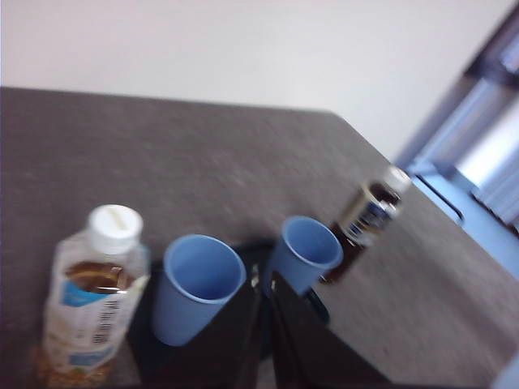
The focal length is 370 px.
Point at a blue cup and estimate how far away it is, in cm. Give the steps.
Location: (204, 271)
Opposite edges: (152, 324), (225, 244)
Size in pixels = sqrt((225 - 152)**2 + (324 - 244)**2) = 108 px
True size ~ 11.7 cm
Depth = focal length * true size / size in pixels = 370 * 11.7 / 108 = 40.1 cm
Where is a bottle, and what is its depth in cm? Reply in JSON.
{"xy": [101, 263], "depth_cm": 24.9}
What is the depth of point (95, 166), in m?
0.58
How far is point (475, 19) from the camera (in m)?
1.26
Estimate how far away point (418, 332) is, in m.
0.60
